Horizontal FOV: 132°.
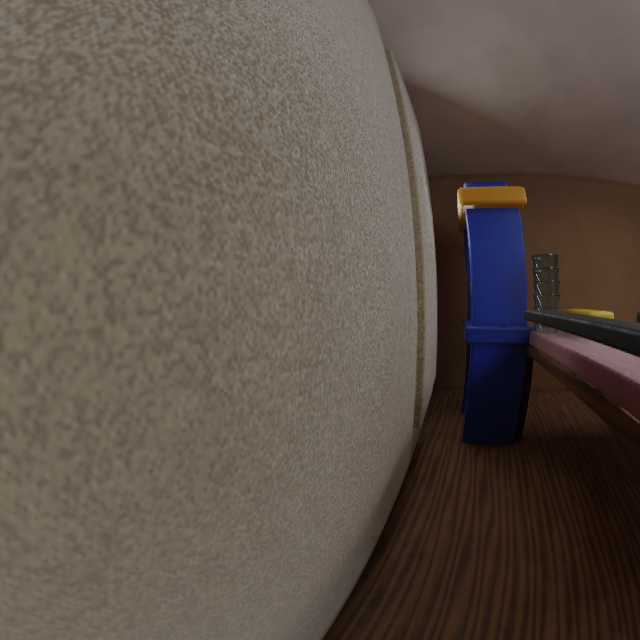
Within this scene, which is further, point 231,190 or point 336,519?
point 336,519

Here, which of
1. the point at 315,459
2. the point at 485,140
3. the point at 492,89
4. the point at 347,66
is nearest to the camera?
the point at 315,459

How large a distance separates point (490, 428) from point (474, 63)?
2.20 m

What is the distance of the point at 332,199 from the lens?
0.23 metres

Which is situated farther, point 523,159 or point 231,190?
point 523,159

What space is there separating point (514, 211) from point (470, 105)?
0.82 metres

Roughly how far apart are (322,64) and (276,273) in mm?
254

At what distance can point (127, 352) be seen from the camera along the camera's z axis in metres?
0.08

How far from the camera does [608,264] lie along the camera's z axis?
1729mm

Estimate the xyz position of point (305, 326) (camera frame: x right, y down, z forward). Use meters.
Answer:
(-0.010, 0.004, 0.189)

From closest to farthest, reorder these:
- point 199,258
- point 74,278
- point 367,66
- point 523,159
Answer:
point 74,278 → point 199,258 → point 367,66 → point 523,159

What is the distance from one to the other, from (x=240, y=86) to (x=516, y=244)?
1.74 m

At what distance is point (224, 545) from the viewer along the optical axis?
10.9cm

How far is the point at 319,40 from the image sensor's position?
0.20 meters

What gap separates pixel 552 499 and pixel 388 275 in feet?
4.68

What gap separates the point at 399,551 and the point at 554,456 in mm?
1176

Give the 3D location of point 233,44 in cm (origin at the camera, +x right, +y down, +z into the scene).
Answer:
(-5.2, -16.7, 10.4)

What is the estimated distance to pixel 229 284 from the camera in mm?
125

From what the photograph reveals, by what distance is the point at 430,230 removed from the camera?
132.0cm

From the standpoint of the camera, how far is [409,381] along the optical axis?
615 millimetres

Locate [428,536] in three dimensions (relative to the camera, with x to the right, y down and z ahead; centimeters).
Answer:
(43.9, 87.6, 82.8)

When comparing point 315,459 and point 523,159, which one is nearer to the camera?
point 315,459

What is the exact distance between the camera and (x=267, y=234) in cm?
15.0
